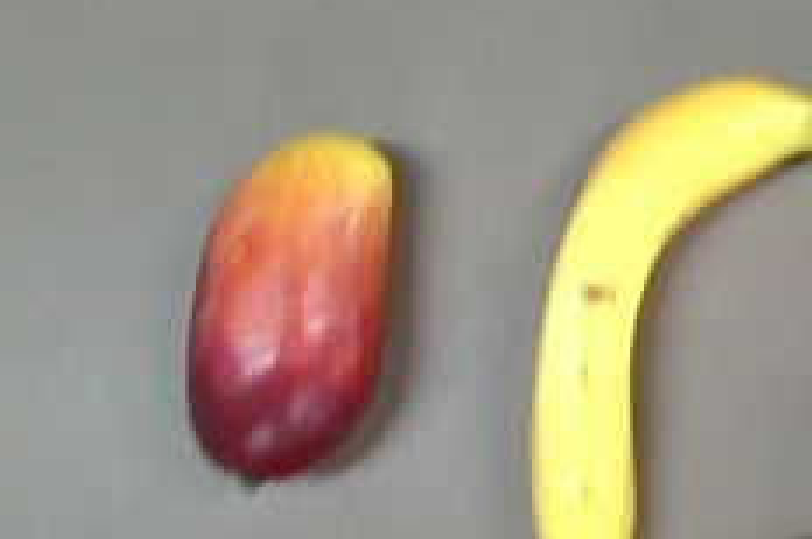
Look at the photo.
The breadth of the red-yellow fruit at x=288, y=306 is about 6 centimetres.
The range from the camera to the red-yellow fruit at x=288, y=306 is 44 centimetres.
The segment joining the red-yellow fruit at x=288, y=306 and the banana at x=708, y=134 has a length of 15 centimetres.
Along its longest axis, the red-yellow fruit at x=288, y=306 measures 12 centimetres.
